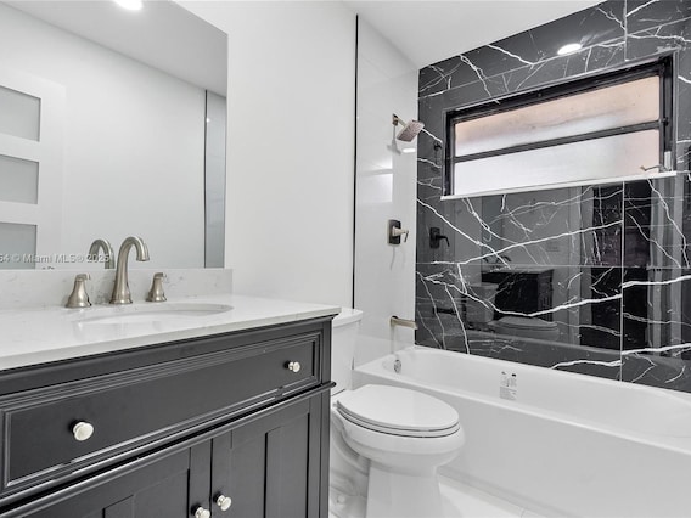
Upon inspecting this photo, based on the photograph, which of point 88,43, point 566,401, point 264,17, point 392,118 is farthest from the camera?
point 392,118

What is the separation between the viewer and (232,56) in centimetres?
153

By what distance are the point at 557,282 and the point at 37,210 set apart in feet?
8.33

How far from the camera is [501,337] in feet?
8.33

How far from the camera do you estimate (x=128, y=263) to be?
1217 millimetres

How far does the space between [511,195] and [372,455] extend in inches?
73.2

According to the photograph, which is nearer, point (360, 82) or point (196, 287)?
point (196, 287)

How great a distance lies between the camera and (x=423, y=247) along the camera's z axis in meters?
2.89

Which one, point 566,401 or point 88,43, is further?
point 566,401

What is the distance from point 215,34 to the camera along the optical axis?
146 centimetres

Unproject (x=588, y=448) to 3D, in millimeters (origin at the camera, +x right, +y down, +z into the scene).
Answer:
(972, 758, 1539)

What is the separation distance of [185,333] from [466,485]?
1.69m

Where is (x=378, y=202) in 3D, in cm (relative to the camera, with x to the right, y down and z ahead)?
(22, -37, 247)

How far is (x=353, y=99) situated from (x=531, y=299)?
1673 mm

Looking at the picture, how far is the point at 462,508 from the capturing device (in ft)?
5.45

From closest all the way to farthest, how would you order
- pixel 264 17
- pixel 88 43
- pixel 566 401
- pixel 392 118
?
pixel 88 43
pixel 264 17
pixel 566 401
pixel 392 118

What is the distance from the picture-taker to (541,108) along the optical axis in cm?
259

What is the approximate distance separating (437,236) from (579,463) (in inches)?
64.7

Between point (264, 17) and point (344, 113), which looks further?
point (344, 113)

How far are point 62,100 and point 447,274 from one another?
2367mm

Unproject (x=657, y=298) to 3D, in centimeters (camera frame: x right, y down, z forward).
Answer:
(167, 21, 206)

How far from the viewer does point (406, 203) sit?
2792mm

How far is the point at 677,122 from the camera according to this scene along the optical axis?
6.62 feet
